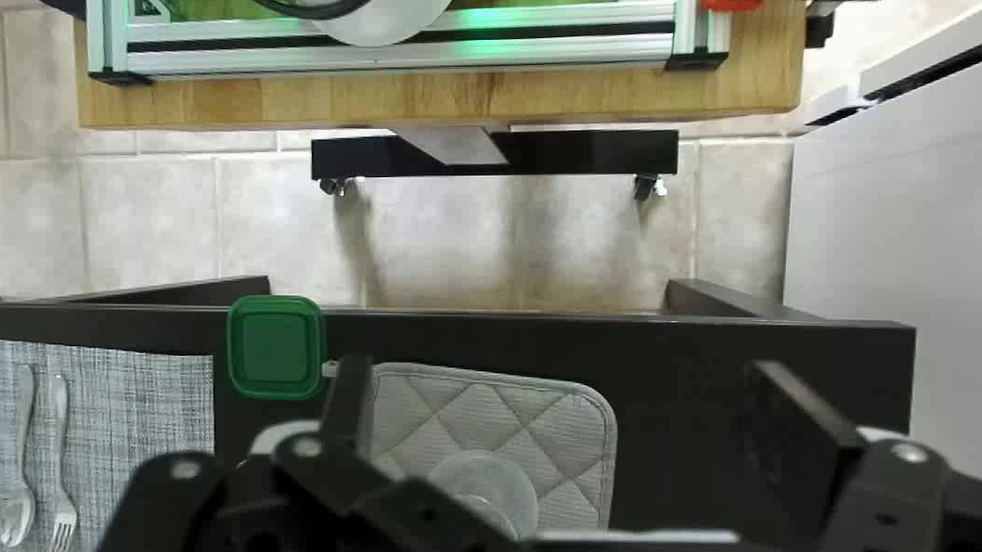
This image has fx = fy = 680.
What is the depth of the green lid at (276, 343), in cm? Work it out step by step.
Physical size ≈ 9.0 cm
Edges: (276, 296), (276, 399)
Size in the image = 399 − 296 = 103 px
Distance = focal length × physical size / size in the image = 680 × 9.0 / 103 = 59.4 cm
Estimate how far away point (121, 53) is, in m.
0.56
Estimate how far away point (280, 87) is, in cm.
57.3
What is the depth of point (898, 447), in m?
0.12
